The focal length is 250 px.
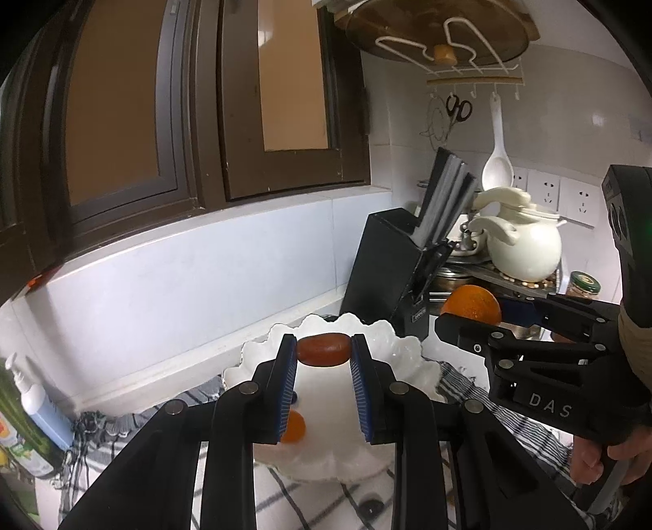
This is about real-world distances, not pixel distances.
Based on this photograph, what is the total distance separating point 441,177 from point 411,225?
0.111 metres

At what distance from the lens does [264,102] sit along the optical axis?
37.1 centimetres

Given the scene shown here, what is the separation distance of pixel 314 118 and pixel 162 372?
22.11 inches

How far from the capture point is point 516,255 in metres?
0.321

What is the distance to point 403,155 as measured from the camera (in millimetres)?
526

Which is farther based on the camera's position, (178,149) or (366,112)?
(366,112)

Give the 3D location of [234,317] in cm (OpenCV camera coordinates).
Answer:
(-14.5, 6.7, 39.3)

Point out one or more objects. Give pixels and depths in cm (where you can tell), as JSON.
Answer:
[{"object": "white scalloped bowl", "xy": [404, 359], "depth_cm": 34.0}, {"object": "small red oval tomato", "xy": [324, 354], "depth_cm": 11.4}, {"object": "small orange fruit", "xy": [294, 427], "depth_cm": 25.6}, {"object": "checked cloth", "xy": [526, 436]}, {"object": "dark berry", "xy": [371, 508]}]

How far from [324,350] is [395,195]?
52.8 cm

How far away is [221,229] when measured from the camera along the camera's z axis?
0.335 metres

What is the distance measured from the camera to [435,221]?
288 millimetres

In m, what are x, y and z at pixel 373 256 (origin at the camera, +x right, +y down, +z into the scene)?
(0.078, -0.032, 0.380)

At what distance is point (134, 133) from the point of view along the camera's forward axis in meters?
0.301

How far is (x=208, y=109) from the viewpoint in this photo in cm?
31.0

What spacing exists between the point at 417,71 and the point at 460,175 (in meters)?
0.379

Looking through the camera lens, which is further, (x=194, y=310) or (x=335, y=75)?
(x=335, y=75)

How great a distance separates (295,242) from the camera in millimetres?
426

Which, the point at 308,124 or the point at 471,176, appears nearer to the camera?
the point at 471,176
